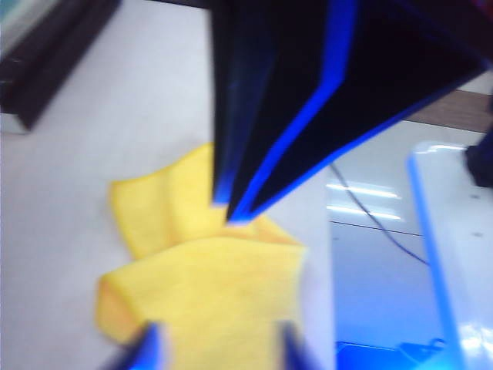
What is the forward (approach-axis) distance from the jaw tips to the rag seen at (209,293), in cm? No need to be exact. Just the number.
12
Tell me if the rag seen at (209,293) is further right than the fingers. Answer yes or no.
No
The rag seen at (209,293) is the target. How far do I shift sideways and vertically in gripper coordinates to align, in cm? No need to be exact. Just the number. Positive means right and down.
(-2, 12)
